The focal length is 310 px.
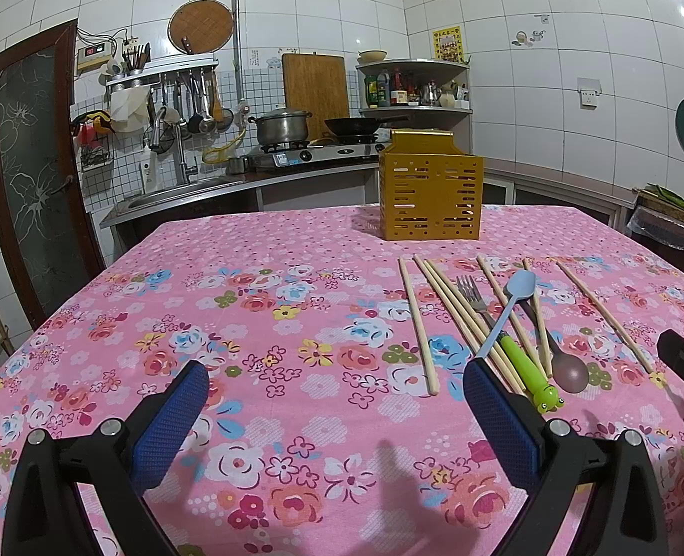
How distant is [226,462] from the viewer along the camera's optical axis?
0.147 m

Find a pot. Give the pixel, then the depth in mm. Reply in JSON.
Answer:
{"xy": [281, 125], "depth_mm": 1255}

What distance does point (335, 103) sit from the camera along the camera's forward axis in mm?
1724

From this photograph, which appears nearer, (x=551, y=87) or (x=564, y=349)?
(x=564, y=349)

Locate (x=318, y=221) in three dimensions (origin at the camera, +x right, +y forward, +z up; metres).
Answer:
(-0.042, 0.550, 0.101)

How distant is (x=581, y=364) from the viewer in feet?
0.622

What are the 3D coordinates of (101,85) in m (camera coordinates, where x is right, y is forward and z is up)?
(-1.192, 0.956, 0.965)

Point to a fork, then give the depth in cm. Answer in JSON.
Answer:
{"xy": [470, 293], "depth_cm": 30.4}

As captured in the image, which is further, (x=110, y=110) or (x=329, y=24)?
(x=329, y=24)

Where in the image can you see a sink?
(174, 193)

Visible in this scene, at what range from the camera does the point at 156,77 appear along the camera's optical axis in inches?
42.06

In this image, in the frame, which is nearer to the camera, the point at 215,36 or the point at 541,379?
the point at 541,379

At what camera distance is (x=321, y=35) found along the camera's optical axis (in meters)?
1.507

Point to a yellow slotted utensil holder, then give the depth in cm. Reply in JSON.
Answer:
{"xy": [429, 193], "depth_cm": 42.3}

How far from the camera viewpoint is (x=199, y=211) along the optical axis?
109.9 centimetres

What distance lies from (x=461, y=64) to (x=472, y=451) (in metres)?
2.133

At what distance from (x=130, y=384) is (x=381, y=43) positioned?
2393mm

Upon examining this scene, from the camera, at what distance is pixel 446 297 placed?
294 millimetres

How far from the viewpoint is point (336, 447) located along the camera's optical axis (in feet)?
0.524

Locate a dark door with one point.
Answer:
(34, 168)

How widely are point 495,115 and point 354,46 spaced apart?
103.3 cm

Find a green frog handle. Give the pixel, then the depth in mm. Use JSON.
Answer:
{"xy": [531, 368], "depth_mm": 189}

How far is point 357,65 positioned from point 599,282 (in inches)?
79.38
